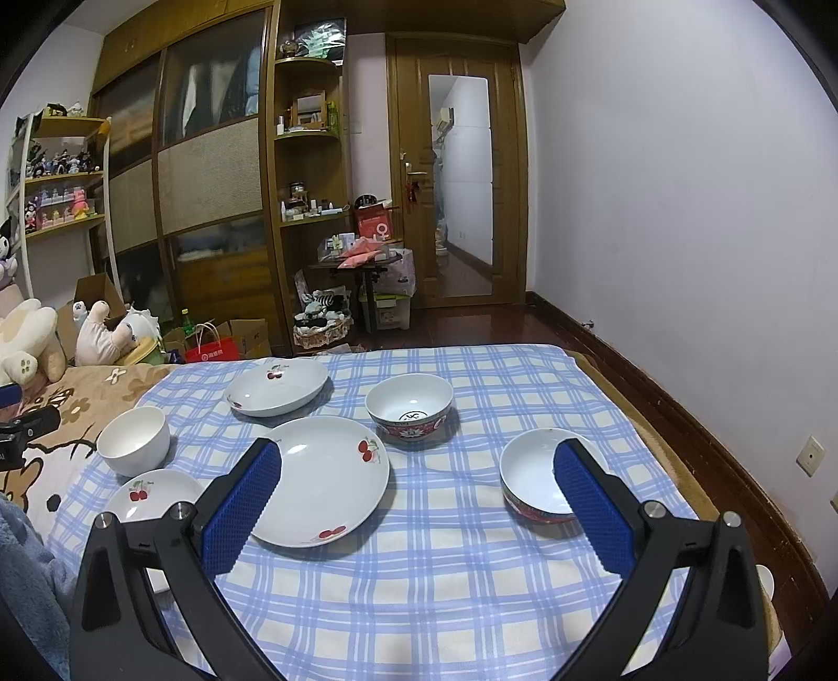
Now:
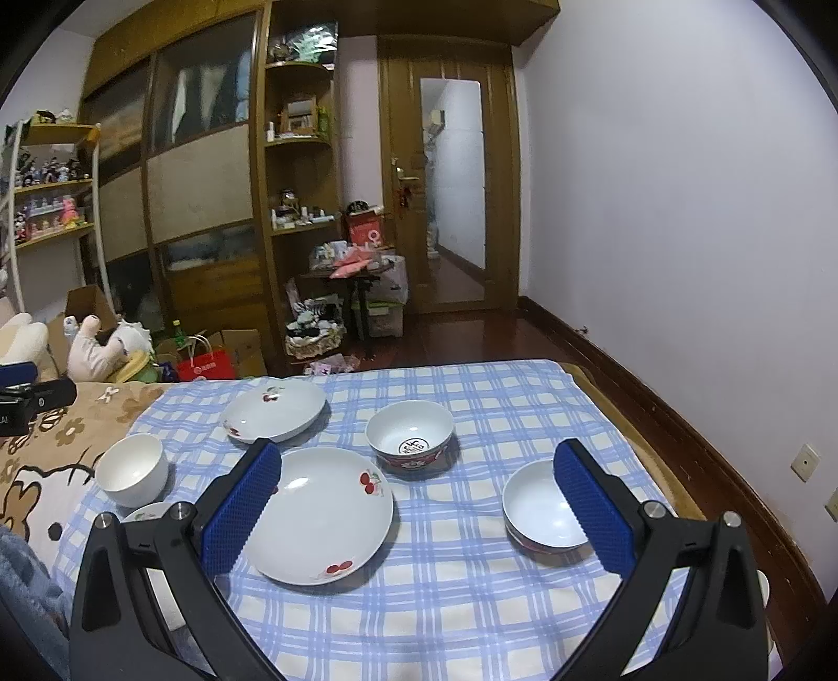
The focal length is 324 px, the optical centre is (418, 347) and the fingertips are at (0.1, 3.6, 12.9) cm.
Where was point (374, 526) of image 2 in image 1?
[369, 493]
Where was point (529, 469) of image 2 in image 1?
[528, 437]
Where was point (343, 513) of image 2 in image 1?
[340, 481]
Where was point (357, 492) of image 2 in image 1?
[355, 460]
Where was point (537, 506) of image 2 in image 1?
[536, 476]
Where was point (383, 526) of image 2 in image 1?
[377, 492]
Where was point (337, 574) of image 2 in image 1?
[328, 538]
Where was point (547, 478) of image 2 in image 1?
[546, 448]
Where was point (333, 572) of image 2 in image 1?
[326, 537]
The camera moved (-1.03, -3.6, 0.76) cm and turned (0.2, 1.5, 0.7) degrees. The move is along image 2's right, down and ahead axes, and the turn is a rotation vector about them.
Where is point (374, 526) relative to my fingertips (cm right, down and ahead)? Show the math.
Same point in image 1: (369, 493)
Lens distortion: too large to triangulate
Estimated depth ~ 30.2 cm
Right of the camera ~ -4.7 cm
Down from the camera ~ 18.9 cm
Offset = (right, down, depth) - fingertips = (-4.7, 18.9, 30.2) - (0.1, 3.6, 12.9) = (-4.8, 15.3, 17.3) cm
Is that point where the fingertips would close? no
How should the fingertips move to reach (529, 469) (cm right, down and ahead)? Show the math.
Same point in image 1: (528, 437)
Lens distortion: too large to triangulate
Estimated depth ~ 31.6 cm
Right of the camera ~ 11.9 cm
Down from the camera ~ 13.1 cm
Offset = (right, down, depth) - fingertips = (11.9, 13.1, 31.6) - (0.1, 3.6, 12.9) = (11.8, 9.5, 18.7) cm
Is that point where the fingertips would close? no
